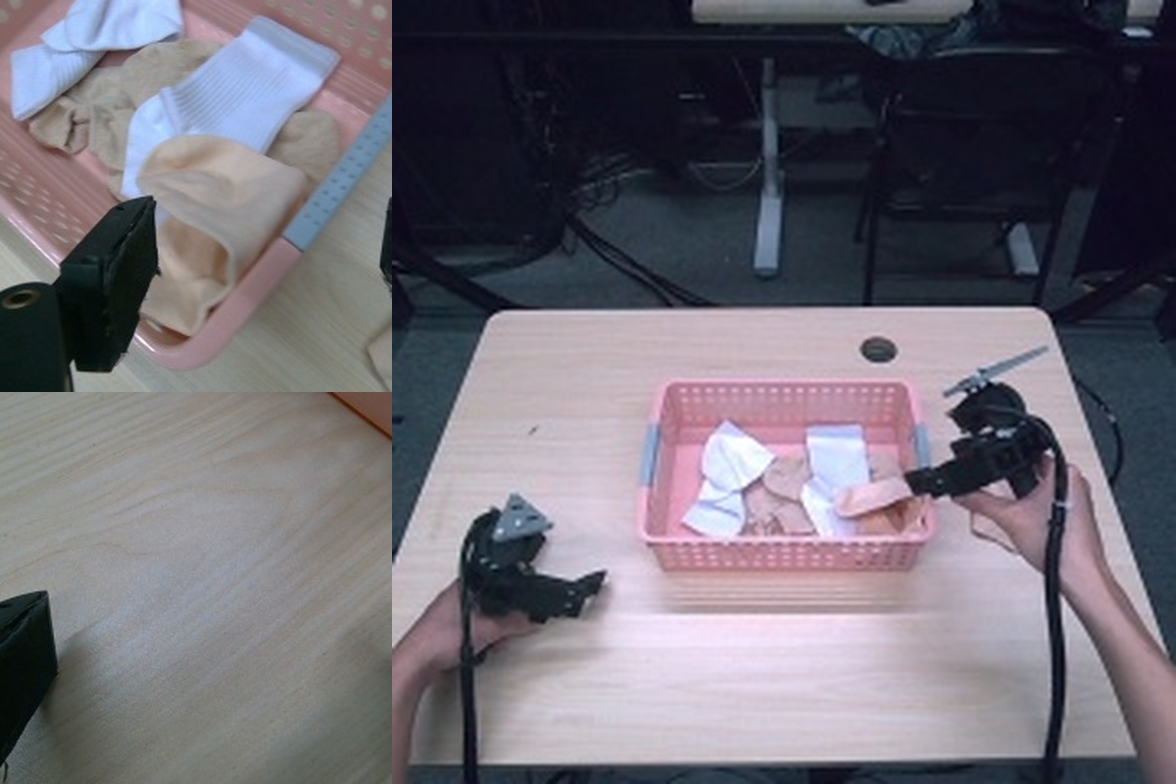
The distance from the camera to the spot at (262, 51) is 25cm.
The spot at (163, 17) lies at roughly 27cm from the camera.
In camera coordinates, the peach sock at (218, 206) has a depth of 18cm.
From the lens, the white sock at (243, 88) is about 24cm away.
